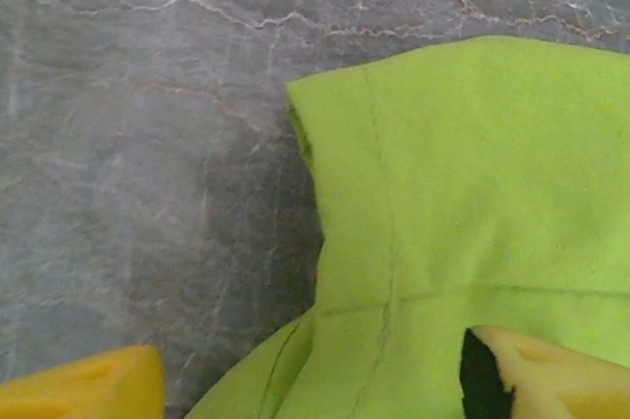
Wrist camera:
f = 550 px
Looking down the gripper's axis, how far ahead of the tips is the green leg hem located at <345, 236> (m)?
0.026 m
